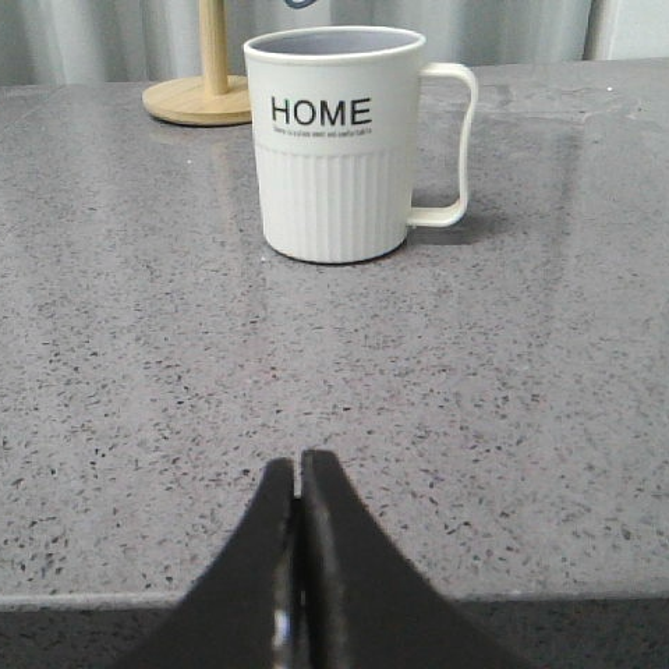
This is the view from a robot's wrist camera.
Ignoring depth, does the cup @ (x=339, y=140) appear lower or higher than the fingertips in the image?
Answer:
Higher.
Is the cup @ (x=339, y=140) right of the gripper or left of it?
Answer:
Right.
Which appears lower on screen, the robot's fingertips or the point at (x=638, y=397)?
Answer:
The robot's fingertips.
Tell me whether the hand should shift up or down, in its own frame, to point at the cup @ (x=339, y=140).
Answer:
Up.
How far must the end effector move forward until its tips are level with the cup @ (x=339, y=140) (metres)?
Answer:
0.213 metres.
